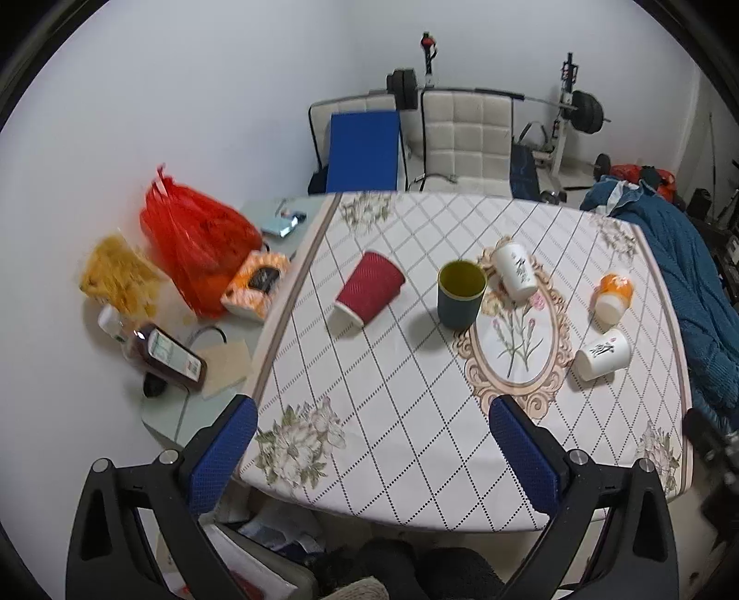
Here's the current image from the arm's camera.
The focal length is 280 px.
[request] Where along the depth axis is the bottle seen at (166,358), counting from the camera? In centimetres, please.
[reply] About 38.4 centimetres from the camera.
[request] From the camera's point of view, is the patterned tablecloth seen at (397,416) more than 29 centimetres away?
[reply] Yes
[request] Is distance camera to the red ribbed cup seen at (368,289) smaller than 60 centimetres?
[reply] Yes
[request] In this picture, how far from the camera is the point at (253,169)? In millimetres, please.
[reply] Roughly 794 millimetres.
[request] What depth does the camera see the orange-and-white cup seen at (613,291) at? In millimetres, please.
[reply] Roughly 366 millimetres.
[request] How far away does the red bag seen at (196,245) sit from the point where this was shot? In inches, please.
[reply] Estimated at 19.1 inches.
